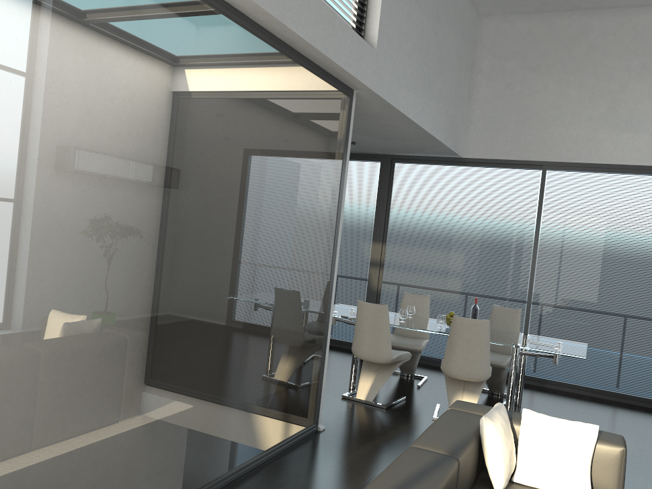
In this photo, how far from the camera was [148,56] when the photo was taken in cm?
262

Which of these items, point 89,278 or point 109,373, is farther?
point 109,373

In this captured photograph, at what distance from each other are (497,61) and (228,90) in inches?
207

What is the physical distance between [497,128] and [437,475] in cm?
587

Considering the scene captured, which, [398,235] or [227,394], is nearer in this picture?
[227,394]

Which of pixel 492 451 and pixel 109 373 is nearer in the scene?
pixel 109 373

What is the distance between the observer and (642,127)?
679 cm

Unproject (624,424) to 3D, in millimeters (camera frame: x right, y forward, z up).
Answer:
(2928, 5864, -1769)

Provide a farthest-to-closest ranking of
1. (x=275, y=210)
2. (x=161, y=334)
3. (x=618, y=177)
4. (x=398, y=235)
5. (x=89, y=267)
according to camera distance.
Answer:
(x=398, y=235) → (x=618, y=177) → (x=275, y=210) → (x=161, y=334) → (x=89, y=267)

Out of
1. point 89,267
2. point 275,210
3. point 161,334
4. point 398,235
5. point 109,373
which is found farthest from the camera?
point 398,235

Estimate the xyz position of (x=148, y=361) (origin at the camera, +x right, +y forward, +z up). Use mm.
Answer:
(-842, 2826, -554)

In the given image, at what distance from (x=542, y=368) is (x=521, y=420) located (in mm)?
4314

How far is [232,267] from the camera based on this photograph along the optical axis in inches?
133

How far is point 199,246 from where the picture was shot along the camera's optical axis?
309 centimetres

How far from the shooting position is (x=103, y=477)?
8.65 feet

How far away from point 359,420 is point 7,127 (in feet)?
12.6

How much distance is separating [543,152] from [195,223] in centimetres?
542

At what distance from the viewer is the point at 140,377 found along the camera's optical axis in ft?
9.14

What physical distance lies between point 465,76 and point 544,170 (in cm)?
148

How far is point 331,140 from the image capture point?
4395 mm

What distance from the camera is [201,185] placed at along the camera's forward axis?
120 inches

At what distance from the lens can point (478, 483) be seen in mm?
3015

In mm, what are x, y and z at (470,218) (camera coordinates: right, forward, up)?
(1840, 7589, 329)
